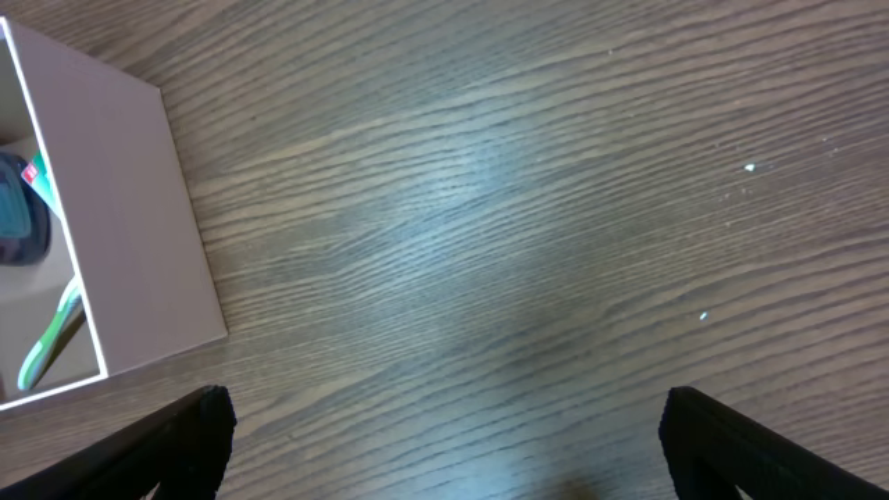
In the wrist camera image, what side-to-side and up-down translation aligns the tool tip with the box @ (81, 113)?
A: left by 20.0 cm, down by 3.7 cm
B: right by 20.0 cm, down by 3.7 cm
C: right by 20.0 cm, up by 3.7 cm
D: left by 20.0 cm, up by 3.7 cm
D
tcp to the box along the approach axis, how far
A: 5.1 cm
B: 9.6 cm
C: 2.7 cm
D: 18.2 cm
D
